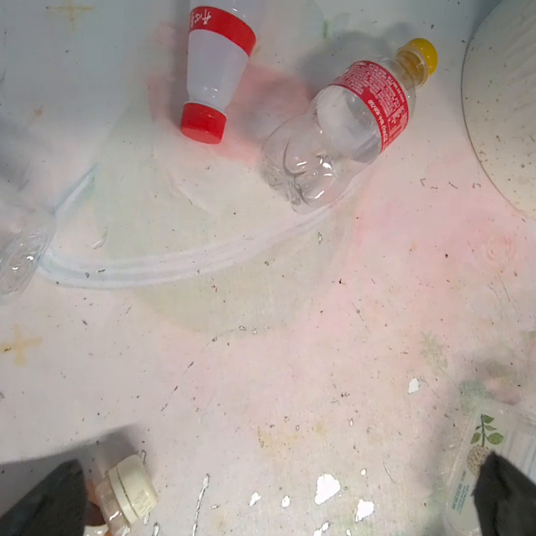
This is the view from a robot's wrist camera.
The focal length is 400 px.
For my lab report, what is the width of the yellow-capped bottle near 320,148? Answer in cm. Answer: 5.7 centimetres
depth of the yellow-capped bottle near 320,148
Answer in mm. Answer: 282 millimetres
